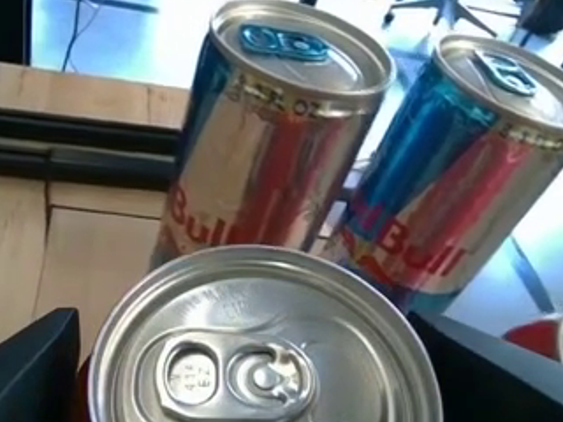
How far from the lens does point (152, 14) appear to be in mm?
2595

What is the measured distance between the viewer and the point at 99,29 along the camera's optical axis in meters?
2.354

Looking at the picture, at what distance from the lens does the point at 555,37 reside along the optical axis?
322.9cm

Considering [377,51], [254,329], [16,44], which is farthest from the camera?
[16,44]

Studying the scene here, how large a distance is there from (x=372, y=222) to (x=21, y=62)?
32.81 inches

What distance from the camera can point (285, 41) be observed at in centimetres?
15.5

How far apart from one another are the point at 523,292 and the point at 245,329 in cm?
202.0

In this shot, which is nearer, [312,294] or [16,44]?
[312,294]

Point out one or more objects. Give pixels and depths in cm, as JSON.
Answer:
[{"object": "red can", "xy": [248, 401], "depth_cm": 8.2}]

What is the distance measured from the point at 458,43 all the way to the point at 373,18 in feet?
10.564

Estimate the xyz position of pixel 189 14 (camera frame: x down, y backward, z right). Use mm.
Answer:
(-929, -2704, -446)

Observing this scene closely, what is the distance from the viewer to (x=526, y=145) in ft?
0.550

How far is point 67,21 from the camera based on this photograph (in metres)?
2.318

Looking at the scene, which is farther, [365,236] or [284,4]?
[365,236]

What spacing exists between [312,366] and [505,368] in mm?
27

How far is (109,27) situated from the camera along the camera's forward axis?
239.3 centimetres

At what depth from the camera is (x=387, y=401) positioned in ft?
0.286

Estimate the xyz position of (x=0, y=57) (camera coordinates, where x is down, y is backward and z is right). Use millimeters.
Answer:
(-239, -838, -434)
